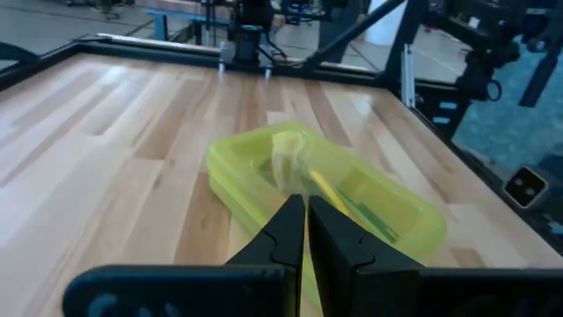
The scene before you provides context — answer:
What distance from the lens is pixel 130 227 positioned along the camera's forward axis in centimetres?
26.0

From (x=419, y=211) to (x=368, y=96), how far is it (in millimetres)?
455

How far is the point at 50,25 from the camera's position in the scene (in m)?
3.185

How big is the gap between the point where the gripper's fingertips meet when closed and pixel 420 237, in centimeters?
15.6

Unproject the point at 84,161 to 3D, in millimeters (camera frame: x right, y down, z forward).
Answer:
(-230, 1, 326)

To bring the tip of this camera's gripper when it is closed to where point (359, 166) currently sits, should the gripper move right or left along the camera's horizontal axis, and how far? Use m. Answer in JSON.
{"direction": "right", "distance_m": 0.069}

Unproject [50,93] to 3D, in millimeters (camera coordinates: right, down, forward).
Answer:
(-371, -107, 448)

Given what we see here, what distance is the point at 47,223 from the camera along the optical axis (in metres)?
0.250

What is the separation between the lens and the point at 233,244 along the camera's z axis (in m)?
0.261

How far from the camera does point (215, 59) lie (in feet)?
2.180

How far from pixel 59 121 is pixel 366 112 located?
0.510 meters

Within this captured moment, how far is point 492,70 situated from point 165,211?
0.836 metres

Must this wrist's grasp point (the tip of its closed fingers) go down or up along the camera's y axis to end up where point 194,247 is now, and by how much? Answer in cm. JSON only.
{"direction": "down", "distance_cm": 5.8}

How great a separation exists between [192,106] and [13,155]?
239 mm

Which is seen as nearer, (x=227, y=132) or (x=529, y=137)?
(x=227, y=132)

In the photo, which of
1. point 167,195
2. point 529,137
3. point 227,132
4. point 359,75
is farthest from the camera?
point 529,137

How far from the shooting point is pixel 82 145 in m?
0.349

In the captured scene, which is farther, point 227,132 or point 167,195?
point 227,132

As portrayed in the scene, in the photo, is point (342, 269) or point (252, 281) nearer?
point (252, 281)

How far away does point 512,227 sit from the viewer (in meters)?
0.338

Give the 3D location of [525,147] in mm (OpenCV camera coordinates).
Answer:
(1774, -98, 2066)

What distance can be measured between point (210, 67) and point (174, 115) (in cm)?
26.1

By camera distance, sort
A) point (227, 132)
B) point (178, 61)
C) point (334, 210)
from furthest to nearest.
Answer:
point (178, 61) → point (227, 132) → point (334, 210)

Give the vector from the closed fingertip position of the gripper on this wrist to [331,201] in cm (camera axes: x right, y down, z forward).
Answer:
(4.1, 2.5, 20.0)

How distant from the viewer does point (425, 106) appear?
74.2 cm

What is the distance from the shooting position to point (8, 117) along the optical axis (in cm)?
37.6

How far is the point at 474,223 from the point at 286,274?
379mm
